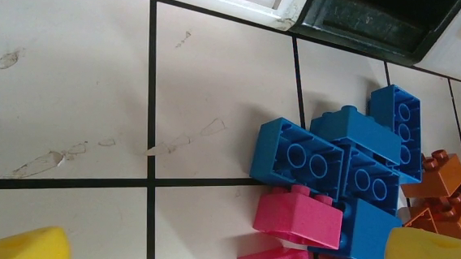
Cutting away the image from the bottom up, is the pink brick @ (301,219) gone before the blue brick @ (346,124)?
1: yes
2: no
1
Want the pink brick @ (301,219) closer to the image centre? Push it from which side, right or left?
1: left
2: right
2
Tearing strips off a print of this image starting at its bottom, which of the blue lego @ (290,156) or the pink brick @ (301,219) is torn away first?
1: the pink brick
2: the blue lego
1
